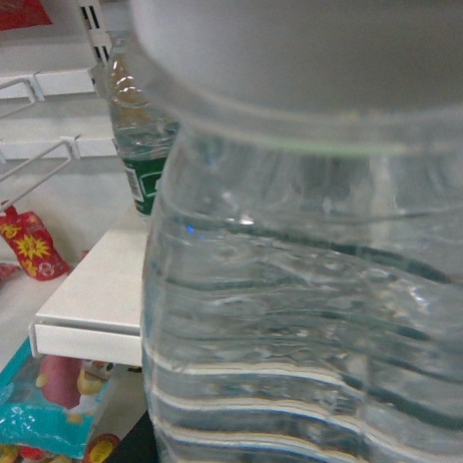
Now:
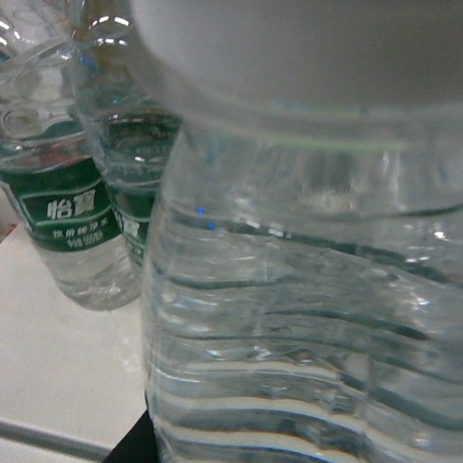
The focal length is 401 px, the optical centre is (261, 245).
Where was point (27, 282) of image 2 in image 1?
[127, 255]
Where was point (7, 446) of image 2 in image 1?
[130, 341]
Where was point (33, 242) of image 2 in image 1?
[143, 211]
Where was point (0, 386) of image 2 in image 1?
[120, 309]
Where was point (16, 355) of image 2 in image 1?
[127, 293]
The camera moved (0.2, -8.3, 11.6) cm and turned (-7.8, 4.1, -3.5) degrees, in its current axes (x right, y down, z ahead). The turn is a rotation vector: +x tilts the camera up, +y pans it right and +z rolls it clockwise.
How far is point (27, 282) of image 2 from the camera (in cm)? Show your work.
Same point in image 1: (127, 255)
Lens distortion: small
Without the rotation = (127, 255) rotated by (7.8, -4.1, 3.5) degrees = (94, 190)
Disparity in y = 190 - 282 = -92 px
Pixels from centre = 190 - 245 = -55 px
Depth = (focal length * move down - pixels from centre * move ahead) / disparity = (401 * (-8.3) - (-55) * 11.6) / (-92) = (-3328.3 - (-638)) / (-92) = -2690.3 / (-92) = 29.2 cm
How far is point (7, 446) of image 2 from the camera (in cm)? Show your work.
Same point in image 1: (130, 341)
Lens distortion: small
Without the rotation = (130, 341) rotated by (7.8, -4.1, 3.5) degrees = (97, 278)
Disparity in y = 278 - 446 = -168 px
Pixels from centre = 278 - 245 = 33 px
Depth = (focal length * move down - pixels from centre * move ahead) / disparity = (401 * (-8.3) - 33 * 11.6) / (-168) = (-3328.3 - 382.8) / (-168) = -3711.1 / (-168) = 22.1 cm
